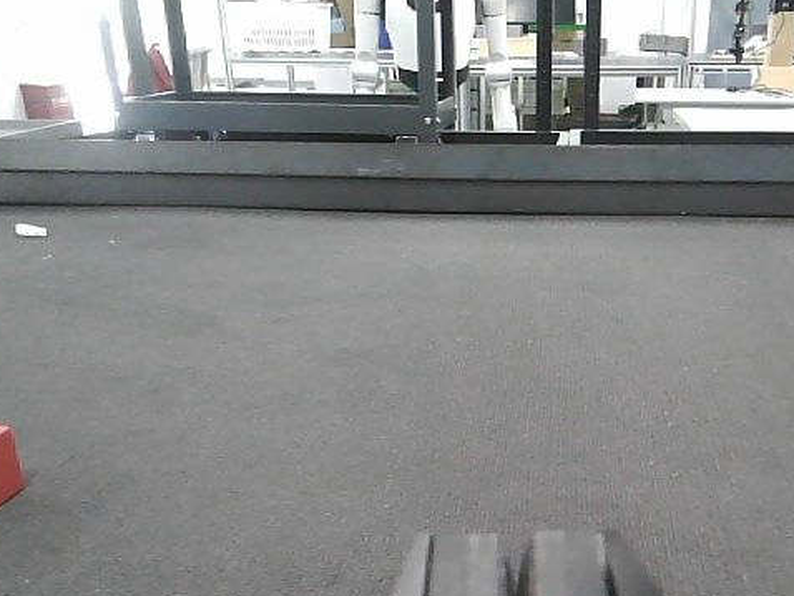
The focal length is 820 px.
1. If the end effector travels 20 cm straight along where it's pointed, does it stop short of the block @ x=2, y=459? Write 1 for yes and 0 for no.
1
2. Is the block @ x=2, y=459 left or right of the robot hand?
left
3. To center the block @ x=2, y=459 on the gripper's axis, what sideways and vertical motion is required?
left: 24.5 cm, then down: 11.9 cm
